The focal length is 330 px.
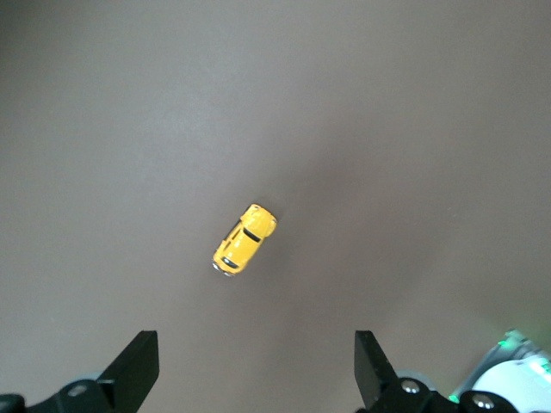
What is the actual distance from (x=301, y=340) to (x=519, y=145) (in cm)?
46.4

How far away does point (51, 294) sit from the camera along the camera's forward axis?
46.4 centimetres

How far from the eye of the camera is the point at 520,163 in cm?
53.0

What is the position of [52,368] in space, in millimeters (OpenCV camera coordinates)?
(-329, 232, 483)

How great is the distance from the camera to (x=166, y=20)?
423mm

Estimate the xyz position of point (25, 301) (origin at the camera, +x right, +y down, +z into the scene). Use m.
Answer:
(-0.352, 0.127, 0.461)

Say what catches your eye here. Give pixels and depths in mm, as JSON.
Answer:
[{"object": "yellow beetle car", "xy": [245, 238], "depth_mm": 456}]

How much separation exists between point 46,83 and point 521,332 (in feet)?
2.747

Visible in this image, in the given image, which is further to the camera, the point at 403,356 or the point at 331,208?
the point at 403,356

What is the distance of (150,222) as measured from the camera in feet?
1.528

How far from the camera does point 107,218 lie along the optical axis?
1.497ft

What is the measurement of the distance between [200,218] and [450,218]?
1.280 feet

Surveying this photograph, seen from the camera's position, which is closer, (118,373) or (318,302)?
(118,373)

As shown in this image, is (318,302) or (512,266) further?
(512,266)

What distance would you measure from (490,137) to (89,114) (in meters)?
0.582

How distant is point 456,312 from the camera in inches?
22.21

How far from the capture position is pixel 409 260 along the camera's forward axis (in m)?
0.533

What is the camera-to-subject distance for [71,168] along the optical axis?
438 mm
